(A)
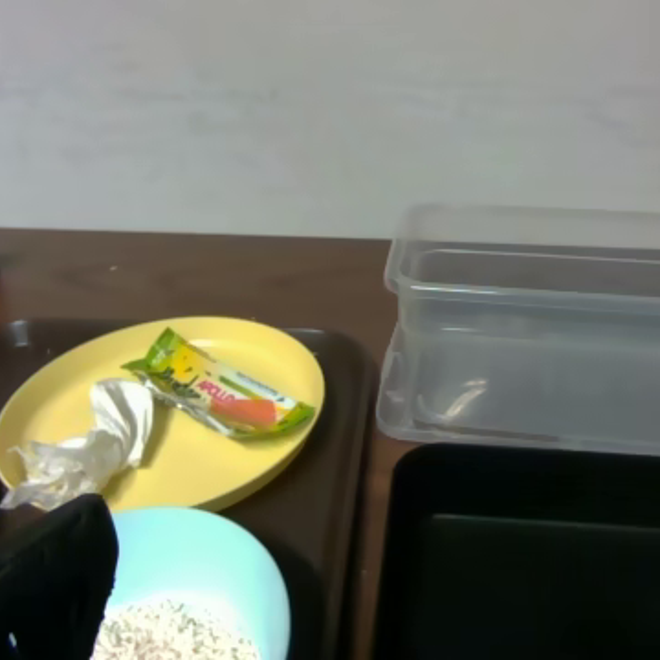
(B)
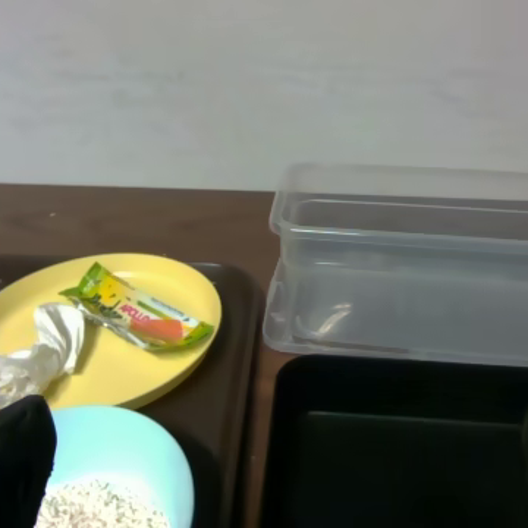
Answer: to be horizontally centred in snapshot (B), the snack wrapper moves right.
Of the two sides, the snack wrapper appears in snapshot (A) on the left.
